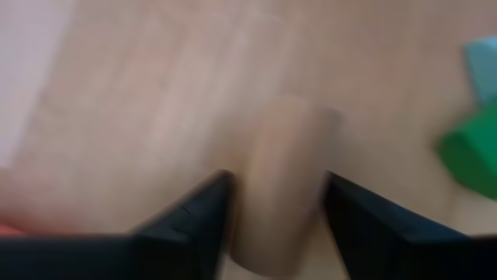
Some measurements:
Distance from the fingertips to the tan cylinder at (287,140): twenty-eight millimetres.
